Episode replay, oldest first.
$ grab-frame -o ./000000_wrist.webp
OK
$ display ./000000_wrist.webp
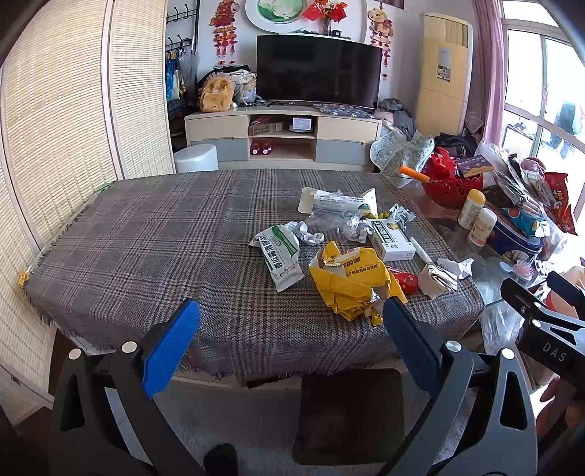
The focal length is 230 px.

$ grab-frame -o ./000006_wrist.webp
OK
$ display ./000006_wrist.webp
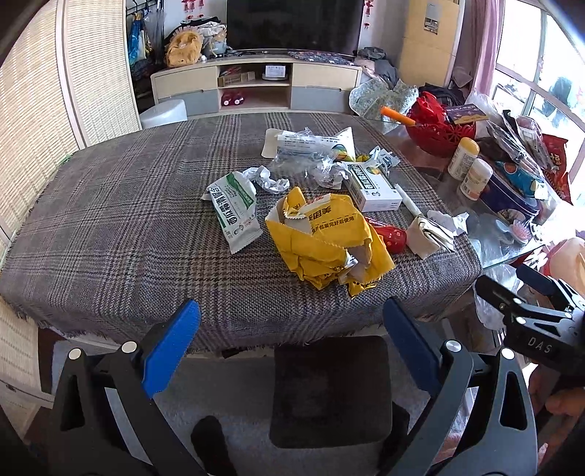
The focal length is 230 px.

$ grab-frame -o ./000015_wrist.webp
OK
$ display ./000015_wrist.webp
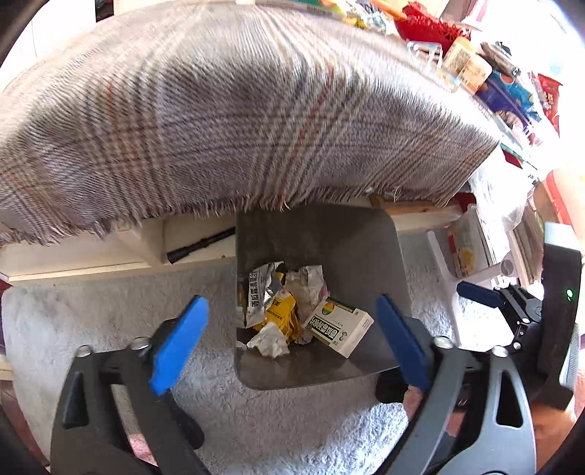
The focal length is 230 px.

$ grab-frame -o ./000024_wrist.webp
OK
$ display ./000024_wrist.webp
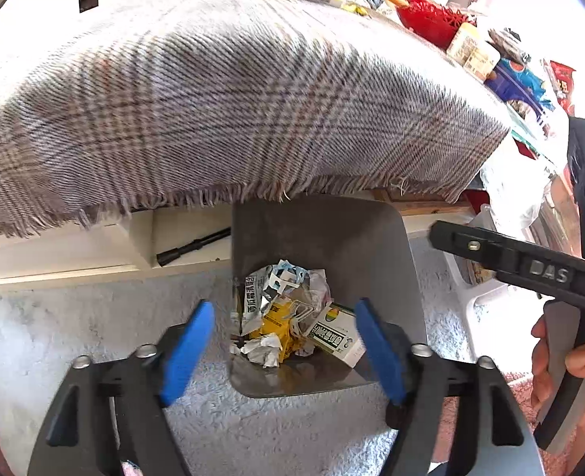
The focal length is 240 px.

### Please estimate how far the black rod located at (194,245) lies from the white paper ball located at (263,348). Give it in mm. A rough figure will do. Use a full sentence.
The distance from the black rod located at (194,245) to the white paper ball located at (263,348) is 197 millimetres.

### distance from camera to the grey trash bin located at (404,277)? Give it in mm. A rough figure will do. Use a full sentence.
The grey trash bin located at (404,277) has a depth from the camera of 251 millimetres.

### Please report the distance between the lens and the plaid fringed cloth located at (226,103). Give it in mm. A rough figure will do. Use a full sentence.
From the lens, the plaid fringed cloth located at (226,103) is about 123 millimetres away.

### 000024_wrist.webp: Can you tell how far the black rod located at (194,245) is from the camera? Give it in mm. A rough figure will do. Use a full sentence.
The distance between the lens and the black rod located at (194,245) is 374 millimetres.

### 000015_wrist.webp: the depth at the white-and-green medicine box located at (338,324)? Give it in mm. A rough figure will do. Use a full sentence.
The white-and-green medicine box located at (338,324) appears at a camera distance of 292 millimetres.

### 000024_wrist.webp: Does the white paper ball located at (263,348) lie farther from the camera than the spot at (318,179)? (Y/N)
Y

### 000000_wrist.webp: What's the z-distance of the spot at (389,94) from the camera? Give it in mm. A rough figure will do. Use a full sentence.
From where the picture was taken, the spot at (389,94) is about 1709 millimetres away.

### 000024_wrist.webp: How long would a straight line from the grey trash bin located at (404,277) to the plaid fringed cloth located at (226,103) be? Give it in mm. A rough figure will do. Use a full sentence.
In the real scene, the grey trash bin located at (404,277) and the plaid fringed cloth located at (226,103) are separated by 240 millimetres, point to point.

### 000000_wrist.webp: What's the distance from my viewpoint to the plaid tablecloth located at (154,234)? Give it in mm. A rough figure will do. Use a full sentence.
The distance between the lens and the plaid tablecloth located at (154,234) is 393 millimetres.

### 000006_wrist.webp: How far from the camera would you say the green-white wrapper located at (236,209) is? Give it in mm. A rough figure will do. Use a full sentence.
The camera is separated from the green-white wrapper located at (236,209) by 270 millimetres.

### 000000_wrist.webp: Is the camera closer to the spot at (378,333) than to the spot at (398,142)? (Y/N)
Y

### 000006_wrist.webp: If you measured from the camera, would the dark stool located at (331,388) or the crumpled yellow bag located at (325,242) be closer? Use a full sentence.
Of the crumpled yellow bag located at (325,242) and the dark stool located at (331,388), the one nearer the lens is the crumpled yellow bag.

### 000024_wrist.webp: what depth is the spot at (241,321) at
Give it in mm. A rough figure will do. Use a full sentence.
The camera's distance to the spot at (241,321) comes out to 320 millimetres.

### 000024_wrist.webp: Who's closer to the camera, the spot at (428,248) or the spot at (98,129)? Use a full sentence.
The nearer to the camera, of the spot at (428,248) and the spot at (98,129), is the spot at (98,129).

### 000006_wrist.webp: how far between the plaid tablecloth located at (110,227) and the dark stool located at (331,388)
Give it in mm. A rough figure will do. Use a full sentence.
Taking depth into account, the plaid tablecloth located at (110,227) and the dark stool located at (331,388) are 418 millimetres apart.

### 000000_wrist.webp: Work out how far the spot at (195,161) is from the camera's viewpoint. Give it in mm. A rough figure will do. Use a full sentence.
The depth of the spot at (195,161) is 1250 millimetres.

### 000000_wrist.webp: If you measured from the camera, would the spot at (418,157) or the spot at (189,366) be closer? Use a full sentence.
Comparing the spot at (418,157) with the spot at (189,366), the nearer to the camera is the spot at (189,366).

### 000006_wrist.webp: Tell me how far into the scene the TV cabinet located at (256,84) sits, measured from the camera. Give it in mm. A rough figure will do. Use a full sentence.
The depth of the TV cabinet located at (256,84) is 1285 millimetres.

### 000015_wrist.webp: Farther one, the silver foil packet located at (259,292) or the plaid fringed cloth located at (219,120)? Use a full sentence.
When the silver foil packet located at (259,292) and the plaid fringed cloth located at (219,120) are compared by camera distance, the farther is the silver foil packet.

